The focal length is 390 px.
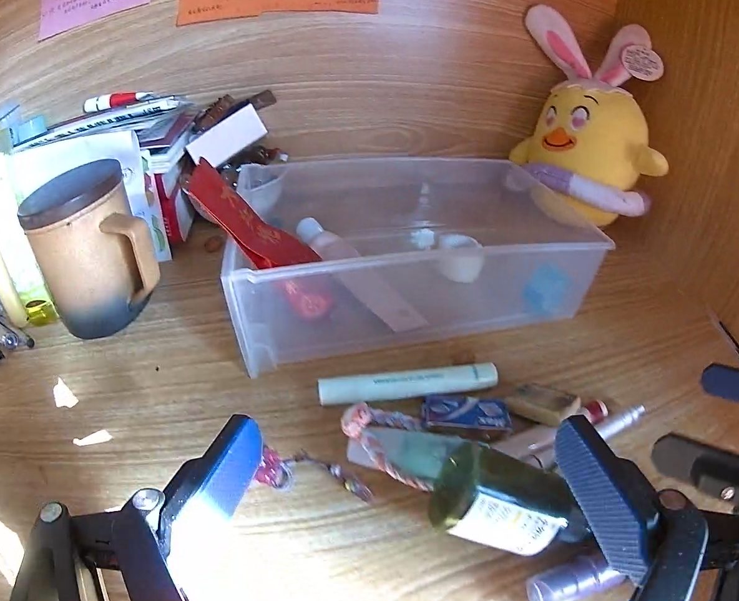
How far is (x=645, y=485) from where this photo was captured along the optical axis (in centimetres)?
6.2

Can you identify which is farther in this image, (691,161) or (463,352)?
(691,161)

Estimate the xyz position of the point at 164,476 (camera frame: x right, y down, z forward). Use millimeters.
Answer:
(-115, 94, 172)

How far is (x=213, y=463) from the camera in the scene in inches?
3.35

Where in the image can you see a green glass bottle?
(502, 510)

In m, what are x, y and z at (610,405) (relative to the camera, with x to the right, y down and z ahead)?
(0.160, 0.070, 0.212)

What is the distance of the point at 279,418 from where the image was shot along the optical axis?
208mm

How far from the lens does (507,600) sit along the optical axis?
0.127 m

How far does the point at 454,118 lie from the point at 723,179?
0.320m

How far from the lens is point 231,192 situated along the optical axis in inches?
8.74

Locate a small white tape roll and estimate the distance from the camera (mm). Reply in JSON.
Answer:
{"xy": [462, 260], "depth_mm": 209}

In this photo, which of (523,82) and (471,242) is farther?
(523,82)

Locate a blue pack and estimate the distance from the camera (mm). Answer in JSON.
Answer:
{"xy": [465, 413], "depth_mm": 199}

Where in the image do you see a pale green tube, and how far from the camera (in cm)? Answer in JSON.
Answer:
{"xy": [409, 385], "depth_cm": 21.3}

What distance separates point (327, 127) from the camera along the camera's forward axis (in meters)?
0.395

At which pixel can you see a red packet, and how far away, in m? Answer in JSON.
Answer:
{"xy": [246, 222], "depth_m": 0.224}

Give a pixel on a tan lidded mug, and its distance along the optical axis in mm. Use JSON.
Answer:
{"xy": [84, 260], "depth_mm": 202}

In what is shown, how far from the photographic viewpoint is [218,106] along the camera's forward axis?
294 mm

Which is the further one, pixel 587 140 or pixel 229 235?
pixel 587 140

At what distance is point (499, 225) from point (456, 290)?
0.620 feet

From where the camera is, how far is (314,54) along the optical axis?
0.339 meters

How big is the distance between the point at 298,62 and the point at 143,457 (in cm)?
37.6

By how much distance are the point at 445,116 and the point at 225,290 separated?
1.155 feet
